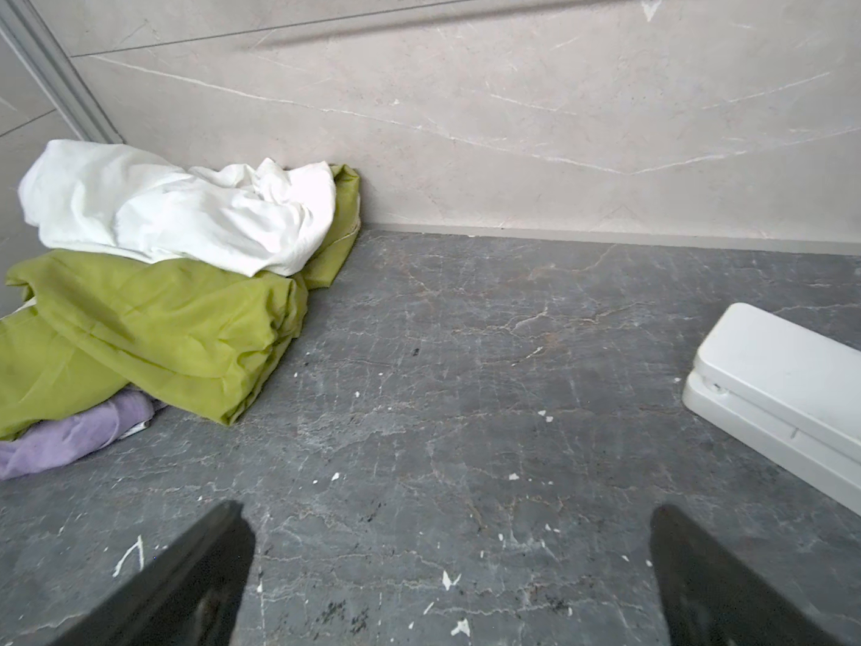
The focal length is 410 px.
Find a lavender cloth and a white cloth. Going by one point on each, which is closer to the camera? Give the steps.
Lavender cloth: at (66, 440), depth: about 34.8 cm
White cloth: at (106, 198), depth: about 44.8 cm
Compare the depths: 34.8 < 44.8
Closer: lavender cloth
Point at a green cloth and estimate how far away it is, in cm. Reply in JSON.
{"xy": [179, 328], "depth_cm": 37.2}
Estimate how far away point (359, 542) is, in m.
0.285
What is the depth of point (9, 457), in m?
0.374
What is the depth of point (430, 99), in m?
0.448
